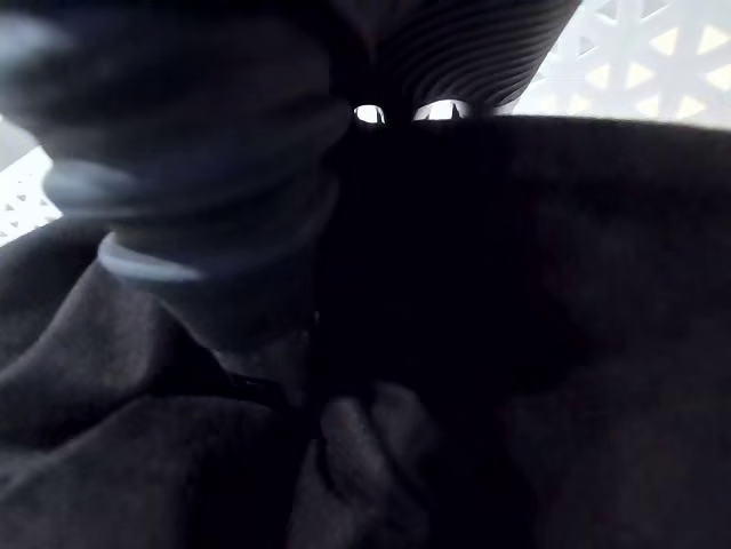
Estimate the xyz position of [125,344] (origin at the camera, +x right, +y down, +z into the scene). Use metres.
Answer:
(-0.047, 0.012, 0.071)

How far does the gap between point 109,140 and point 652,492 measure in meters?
0.17

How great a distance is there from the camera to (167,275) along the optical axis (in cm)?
7.6

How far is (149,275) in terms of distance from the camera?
7.1cm

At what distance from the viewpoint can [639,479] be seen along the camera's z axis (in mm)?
62

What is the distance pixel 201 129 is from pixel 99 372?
0.05 metres

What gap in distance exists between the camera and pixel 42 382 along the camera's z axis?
65 mm

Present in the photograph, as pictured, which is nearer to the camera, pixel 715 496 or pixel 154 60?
pixel 154 60

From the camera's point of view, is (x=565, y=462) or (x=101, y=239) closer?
(x=565, y=462)

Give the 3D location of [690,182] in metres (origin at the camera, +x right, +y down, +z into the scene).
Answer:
(0.083, -0.026, 0.084)

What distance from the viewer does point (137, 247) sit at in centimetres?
6.8

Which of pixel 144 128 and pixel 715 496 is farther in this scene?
pixel 715 496

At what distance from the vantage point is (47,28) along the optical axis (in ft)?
0.25

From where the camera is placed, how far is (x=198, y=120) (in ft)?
0.23

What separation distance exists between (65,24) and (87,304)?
0.184 feet

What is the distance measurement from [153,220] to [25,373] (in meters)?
0.04

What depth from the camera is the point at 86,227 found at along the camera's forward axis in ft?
0.29
